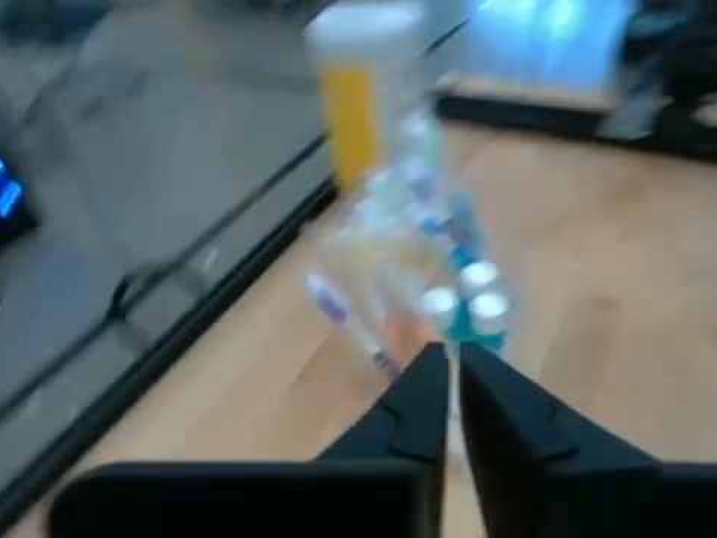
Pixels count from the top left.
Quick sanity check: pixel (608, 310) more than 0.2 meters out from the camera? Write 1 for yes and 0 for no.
1
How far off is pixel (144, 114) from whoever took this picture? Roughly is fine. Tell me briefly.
Its depth is about 2.87 meters.
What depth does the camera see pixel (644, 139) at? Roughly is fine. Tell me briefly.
Estimated at 0.58 meters.
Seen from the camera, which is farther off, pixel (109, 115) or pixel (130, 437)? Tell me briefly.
Pixel (109, 115).
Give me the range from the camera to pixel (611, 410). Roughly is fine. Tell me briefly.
0.35 meters, roughly.
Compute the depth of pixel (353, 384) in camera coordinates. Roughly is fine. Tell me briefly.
I'd estimate 0.40 meters.
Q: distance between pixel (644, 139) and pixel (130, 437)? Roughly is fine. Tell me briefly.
I'd say 0.65 meters.
